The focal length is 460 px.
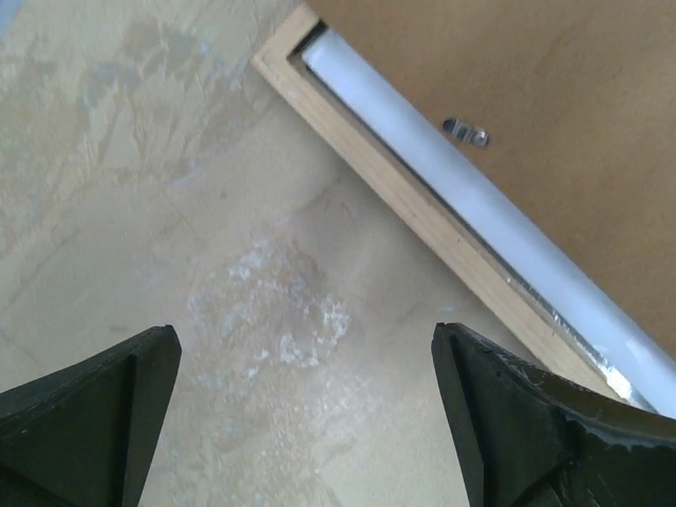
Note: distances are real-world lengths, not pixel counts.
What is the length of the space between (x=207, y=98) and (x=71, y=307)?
154 mm

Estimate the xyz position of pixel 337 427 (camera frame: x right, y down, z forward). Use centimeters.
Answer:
(0.0, 9.5, 24.7)

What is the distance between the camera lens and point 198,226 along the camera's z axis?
0.860 ft

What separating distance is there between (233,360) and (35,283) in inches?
5.57

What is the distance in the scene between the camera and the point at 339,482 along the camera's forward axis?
0.246 meters

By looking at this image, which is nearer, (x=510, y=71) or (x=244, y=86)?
(x=510, y=71)

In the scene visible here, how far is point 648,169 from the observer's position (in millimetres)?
213

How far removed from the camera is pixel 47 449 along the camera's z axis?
78 mm

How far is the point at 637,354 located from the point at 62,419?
23.8 cm

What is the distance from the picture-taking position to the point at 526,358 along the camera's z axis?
228 mm

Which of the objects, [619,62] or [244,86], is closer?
[619,62]

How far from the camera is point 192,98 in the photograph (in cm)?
26.2

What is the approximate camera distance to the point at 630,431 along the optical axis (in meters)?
0.062

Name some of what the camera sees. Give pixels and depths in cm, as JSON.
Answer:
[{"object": "small metal clip", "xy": [466, 131], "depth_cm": 22.6}]

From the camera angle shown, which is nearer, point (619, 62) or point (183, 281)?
point (619, 62)

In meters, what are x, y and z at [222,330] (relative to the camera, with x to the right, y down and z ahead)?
(-0.067, 0.044, 0.259)

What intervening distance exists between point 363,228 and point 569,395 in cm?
16.6

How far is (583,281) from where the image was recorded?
0.222m
